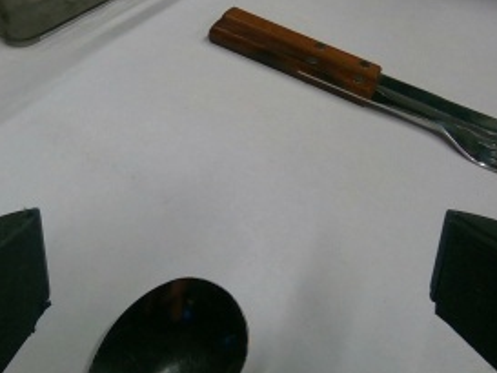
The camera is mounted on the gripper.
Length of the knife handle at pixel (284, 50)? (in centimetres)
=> Around 10 centimetres, longest side.
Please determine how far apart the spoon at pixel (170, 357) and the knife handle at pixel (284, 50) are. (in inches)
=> That's roughly 7 inches.
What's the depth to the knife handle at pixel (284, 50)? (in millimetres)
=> Roughly 222 millimetres.
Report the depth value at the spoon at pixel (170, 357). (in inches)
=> Roughly 4 inches.
